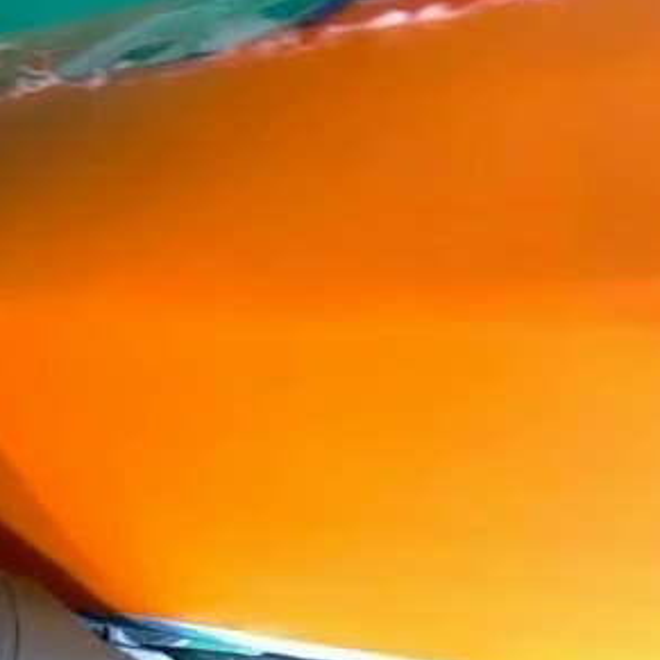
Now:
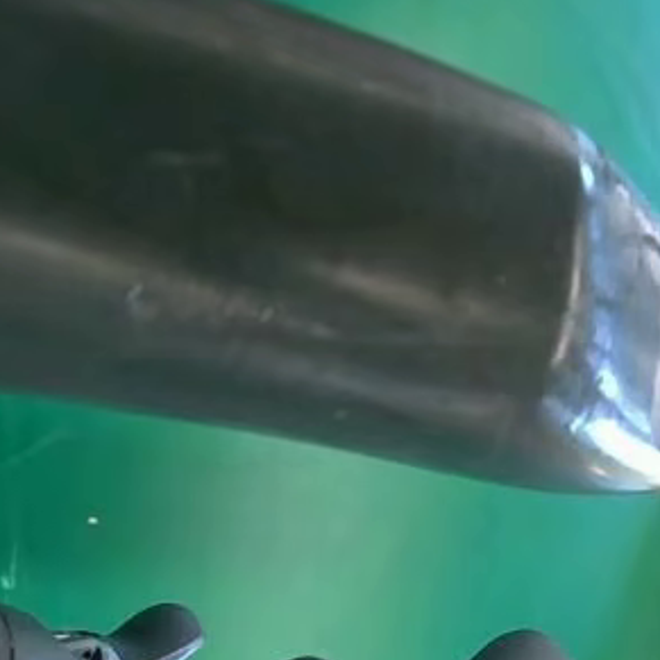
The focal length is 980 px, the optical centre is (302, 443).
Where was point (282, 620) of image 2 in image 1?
out of view
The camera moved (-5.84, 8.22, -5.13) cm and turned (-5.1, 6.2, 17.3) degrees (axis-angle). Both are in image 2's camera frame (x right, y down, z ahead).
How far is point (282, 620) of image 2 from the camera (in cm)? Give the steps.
In image 1: out of view, so can't triangulate
Depth by eye ≈ 26.9 cm
